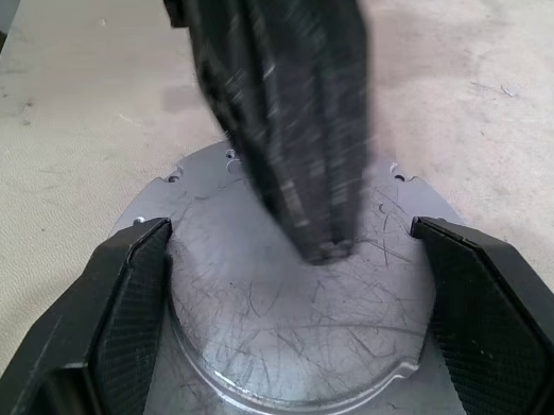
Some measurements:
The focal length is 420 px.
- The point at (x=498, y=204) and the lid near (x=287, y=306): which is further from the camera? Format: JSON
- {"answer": "point at (x=498, y=204)"}
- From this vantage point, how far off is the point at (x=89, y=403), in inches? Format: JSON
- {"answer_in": 2.4}
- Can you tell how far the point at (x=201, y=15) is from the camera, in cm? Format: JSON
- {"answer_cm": 7.1}
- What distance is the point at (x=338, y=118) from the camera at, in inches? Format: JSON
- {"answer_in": 3.1}
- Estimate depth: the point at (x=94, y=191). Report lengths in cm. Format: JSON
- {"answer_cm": 14.1}
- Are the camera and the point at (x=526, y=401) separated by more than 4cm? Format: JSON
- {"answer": true}
